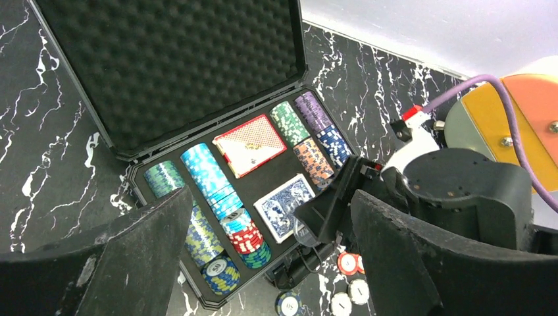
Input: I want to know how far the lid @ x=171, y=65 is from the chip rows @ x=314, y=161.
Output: approx. 24.3 cm
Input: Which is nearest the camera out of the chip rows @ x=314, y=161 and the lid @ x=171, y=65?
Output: the lid
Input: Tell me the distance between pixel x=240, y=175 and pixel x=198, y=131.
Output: approx. 8.7 cm
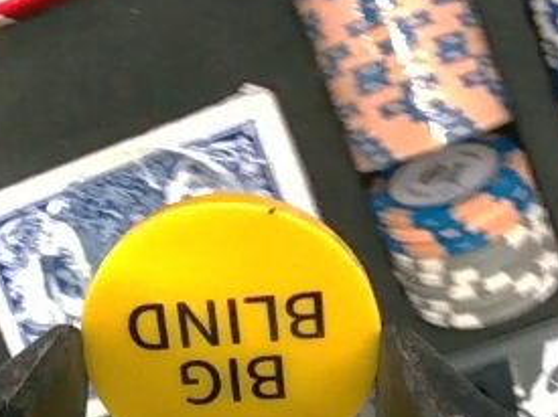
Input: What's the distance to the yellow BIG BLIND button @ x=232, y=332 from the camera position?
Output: approx. 14.3 cm
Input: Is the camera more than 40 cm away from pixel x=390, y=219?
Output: no
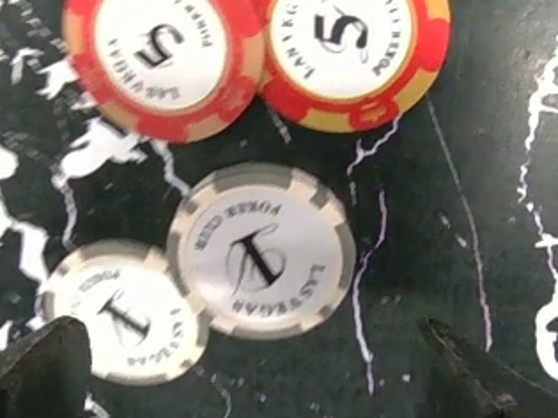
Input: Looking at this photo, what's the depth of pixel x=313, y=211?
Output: approx. 16.0 cm
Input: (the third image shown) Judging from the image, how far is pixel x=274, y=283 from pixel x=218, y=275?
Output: approx. 1.2 cm
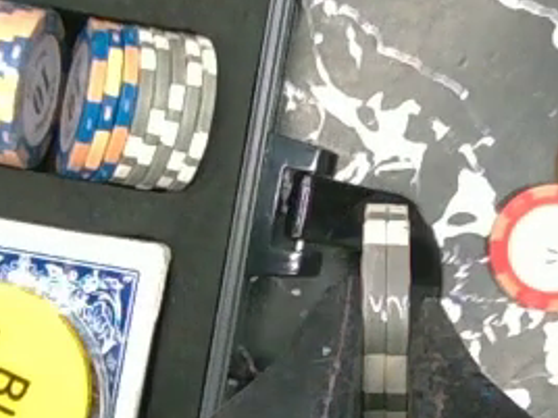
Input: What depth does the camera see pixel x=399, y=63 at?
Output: approx. 27.8 cm
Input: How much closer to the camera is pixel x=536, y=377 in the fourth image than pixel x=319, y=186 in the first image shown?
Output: 17.3 cm
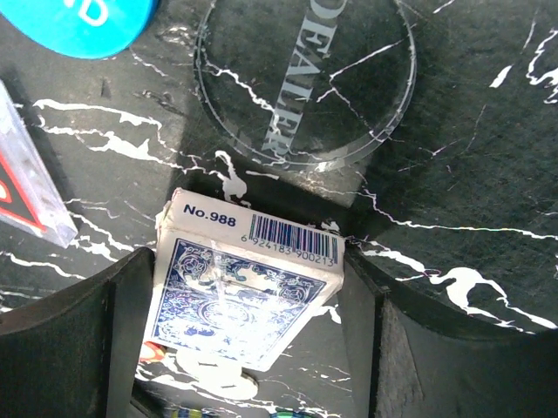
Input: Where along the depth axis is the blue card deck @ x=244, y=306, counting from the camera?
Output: approx. 14.7 cm
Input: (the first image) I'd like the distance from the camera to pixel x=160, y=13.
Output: approx. 34.3 cm
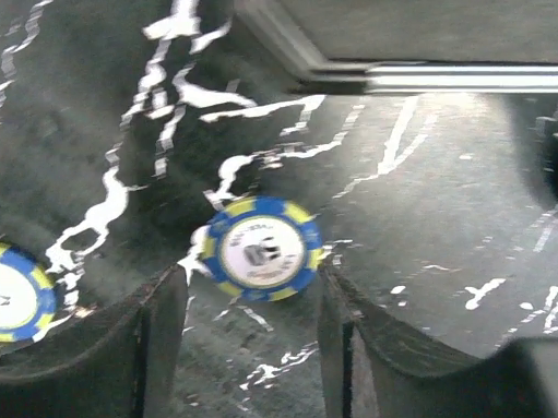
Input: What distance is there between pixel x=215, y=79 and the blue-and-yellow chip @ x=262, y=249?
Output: approx. 5.7 cm
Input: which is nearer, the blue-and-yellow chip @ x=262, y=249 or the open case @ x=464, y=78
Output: the open case
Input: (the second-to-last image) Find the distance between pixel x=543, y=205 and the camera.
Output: approx. 12.4 cm
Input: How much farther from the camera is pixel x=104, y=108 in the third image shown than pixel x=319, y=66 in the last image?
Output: 7.0 cm
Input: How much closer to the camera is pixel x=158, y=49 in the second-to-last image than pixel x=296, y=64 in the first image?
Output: 38.5 cm
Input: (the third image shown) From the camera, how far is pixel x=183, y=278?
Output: approx. 17.1 cm
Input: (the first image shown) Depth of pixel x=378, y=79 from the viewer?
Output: approx. 64.6 cm
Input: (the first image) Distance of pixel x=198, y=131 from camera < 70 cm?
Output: yes
